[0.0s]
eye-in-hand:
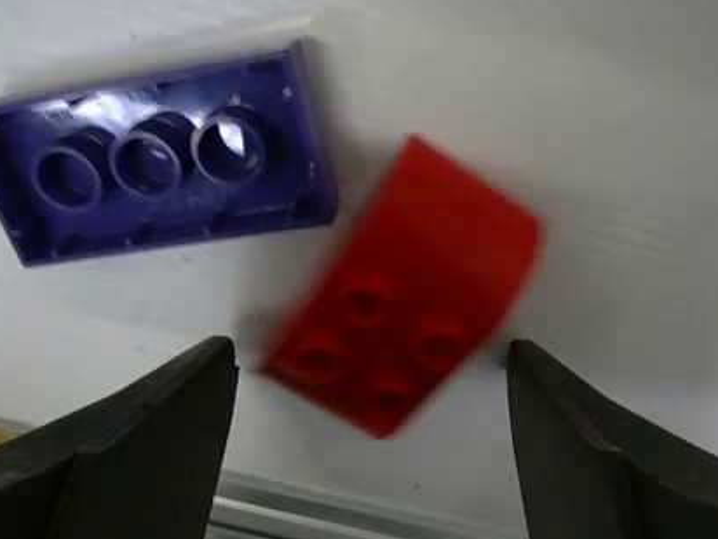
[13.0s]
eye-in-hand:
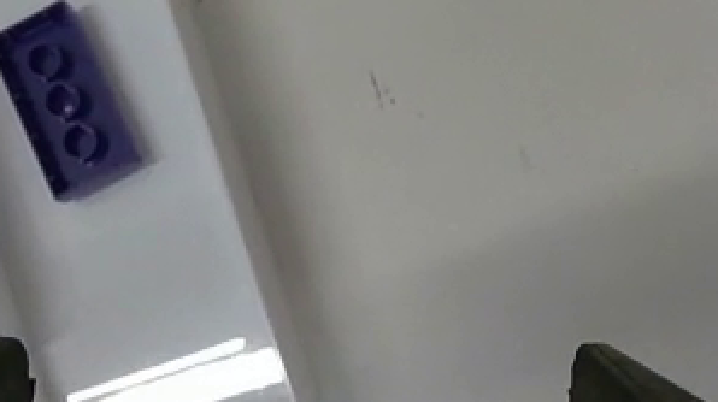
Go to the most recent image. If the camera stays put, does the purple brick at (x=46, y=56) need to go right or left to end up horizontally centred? right
